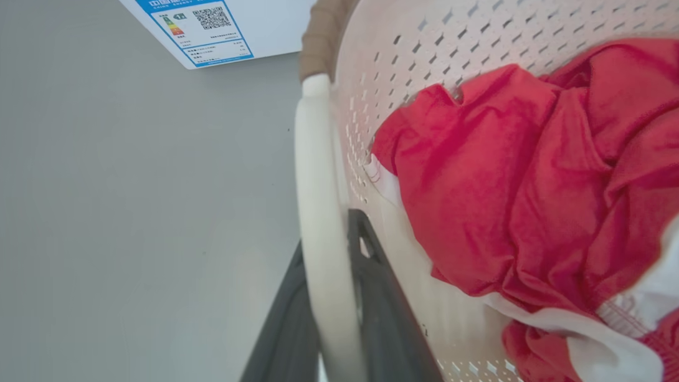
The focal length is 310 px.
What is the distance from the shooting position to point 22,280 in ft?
0.758

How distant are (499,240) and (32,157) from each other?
13.78 inches

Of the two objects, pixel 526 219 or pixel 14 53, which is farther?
pixel 14 53

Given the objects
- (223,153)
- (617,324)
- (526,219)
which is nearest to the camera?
(617,324)

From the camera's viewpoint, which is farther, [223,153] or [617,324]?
[223,153]

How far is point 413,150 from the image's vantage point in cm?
20.8

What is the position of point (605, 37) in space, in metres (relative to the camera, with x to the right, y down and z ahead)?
(0.158, -0.091, 0.168)

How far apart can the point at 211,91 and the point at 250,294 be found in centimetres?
15.3

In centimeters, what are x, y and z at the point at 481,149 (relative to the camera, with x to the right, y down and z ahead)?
(9.3, -2.7, 19.9)

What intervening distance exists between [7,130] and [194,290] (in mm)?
198

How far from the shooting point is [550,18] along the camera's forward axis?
14.9 cm

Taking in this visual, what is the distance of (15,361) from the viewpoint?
23.2cm

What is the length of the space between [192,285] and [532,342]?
0.220 metres

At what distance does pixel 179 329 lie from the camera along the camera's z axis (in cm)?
22.7

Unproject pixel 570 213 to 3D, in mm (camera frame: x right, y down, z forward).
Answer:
(134, 13, 174)

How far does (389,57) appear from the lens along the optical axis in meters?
0.144

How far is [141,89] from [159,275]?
141 mm

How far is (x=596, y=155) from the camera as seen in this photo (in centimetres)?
16.5

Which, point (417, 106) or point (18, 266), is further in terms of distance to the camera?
point (18, 266)

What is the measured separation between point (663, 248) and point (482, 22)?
0.137 metres

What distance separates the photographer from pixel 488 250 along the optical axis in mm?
197

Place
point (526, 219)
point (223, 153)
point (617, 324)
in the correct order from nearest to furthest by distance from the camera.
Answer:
1. point (617, 324)
2. point (526, 219)
3. point (223, 153)

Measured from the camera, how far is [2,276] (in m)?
0.231
